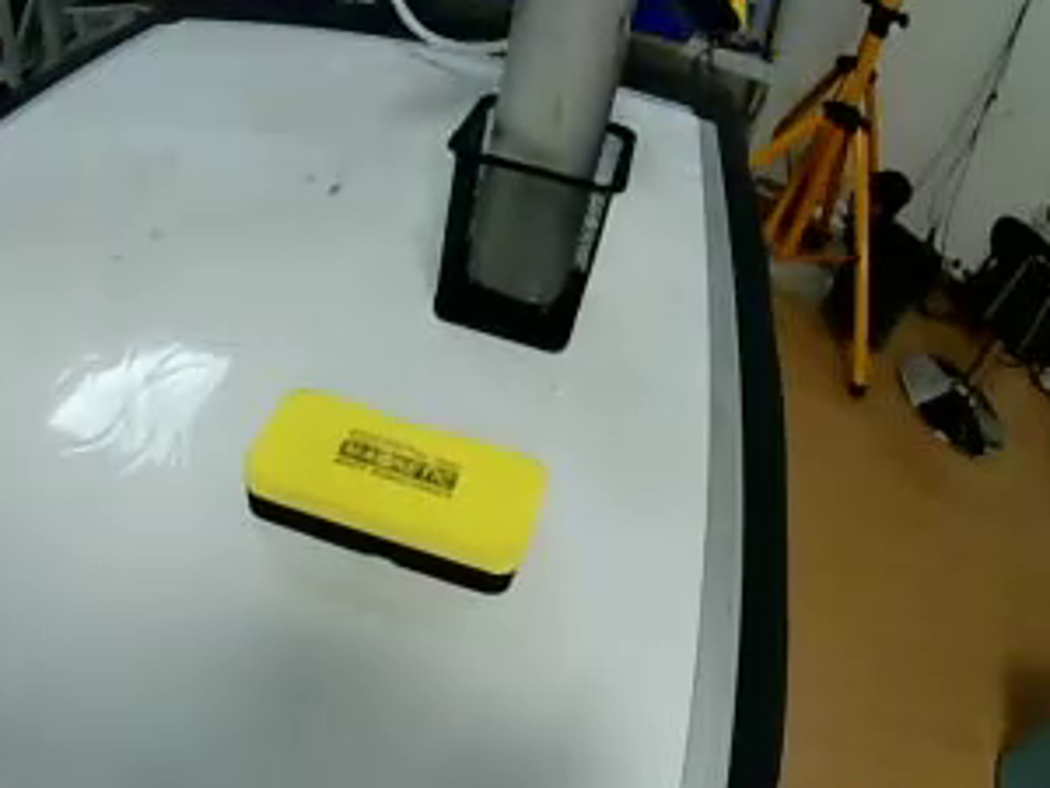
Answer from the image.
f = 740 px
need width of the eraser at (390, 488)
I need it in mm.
52 mm
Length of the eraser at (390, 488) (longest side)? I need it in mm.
111 mm
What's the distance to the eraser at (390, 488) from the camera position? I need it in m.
0.272 m
